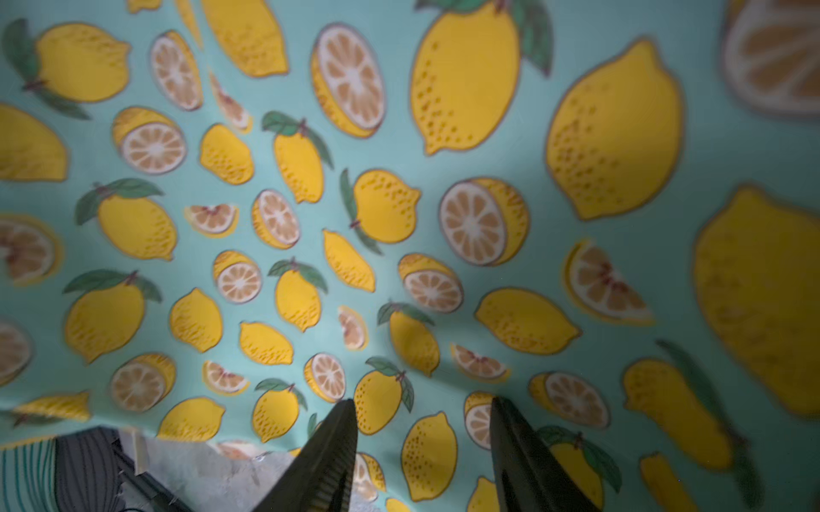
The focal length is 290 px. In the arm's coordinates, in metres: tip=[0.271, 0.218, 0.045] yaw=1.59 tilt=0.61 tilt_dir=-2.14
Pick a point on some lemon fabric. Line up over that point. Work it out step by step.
Lemon fabric: pixel (417, 208)
Spot straight below the gripper: (428, 399)
Gap right in the picture: about 0.003 m
Gap up in the picture: about 0.064 m
Picture right, in the arm's axes = (cos(yaw), sin(yaw)) = (cos(1.59), sin(1.59)) = (-0.019, 1.000)
Picture up, in the arm's axes = (-sin(yaw), cos(yaw)) = (-1.000, -0.019)
Move = gap right * picture right + gap up * picture up = 0.003 * (-0.019, 1.000) + 0.064 * (-1.000, -0.019) = (-0.064, 0.002) m
New position = tip + move = (0.271, 0.218) + (-0.064, 0.002) = (0.207, 0.220) m
Length of the move = sqrt((-0.064)^2 + 0.002^2) = 0.064 m
Lined up before moving (within 0.02 m)? 0.064 >= 0.02, so no
